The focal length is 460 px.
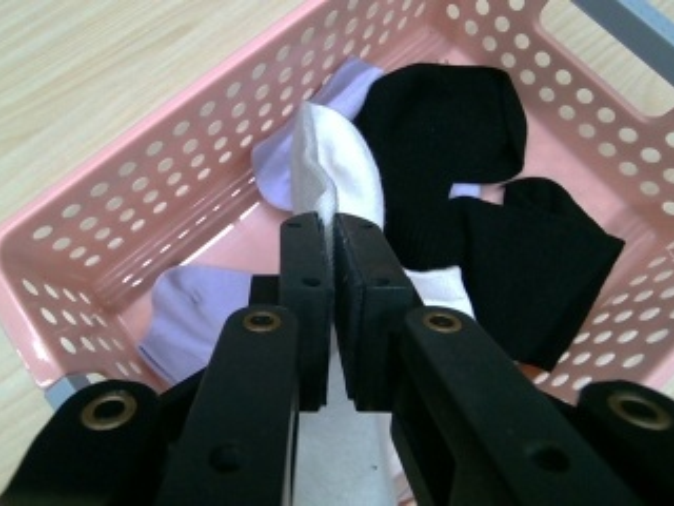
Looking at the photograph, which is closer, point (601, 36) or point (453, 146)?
point (453, 146)

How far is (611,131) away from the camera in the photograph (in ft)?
0.847

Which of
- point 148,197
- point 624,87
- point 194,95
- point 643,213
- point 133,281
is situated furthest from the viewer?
point 624,87

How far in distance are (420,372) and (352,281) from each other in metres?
0.025

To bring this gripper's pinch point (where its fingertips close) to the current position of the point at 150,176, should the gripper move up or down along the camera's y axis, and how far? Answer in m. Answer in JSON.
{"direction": "up", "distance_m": 0.043}

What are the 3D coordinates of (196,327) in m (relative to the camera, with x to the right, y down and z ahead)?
(-0.074, 0.040, 0.236)

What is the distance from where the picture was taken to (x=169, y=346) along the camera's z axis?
9.21 inches

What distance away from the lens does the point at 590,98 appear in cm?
25.5

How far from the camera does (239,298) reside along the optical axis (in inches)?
9.72

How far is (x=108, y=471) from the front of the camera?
0.049 m

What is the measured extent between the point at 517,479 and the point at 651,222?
0.280 metres

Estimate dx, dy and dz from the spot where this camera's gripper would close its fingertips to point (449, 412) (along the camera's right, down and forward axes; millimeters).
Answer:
(15, 15, -50)

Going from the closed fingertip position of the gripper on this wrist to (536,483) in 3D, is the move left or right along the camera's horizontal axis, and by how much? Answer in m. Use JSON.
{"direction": "right", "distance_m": 0.021}

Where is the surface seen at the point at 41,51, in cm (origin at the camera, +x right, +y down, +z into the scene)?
(-19.3, -13.2, 27.8)

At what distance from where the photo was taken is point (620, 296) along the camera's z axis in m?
0.250

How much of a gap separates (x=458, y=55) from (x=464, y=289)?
157mm

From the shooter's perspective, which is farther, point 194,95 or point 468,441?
point 194,95

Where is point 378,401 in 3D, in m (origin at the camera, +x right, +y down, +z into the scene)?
(0.008, 0.029, 0.090)

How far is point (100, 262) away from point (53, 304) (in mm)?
49

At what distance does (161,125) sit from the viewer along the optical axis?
7.41 inches

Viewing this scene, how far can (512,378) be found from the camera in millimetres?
66

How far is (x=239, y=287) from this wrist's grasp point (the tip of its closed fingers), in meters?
0.146

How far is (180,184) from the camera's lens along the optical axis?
9.15 inches

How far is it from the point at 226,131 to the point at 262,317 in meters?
0.173

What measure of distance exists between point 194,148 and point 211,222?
51 mm

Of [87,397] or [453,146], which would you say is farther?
[453,146]

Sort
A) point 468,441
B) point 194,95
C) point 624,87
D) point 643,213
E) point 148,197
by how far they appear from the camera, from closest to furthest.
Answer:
1. point 468,441
2. point 194,95
3. point 148,197
4. point 643,213
5. point 624,87
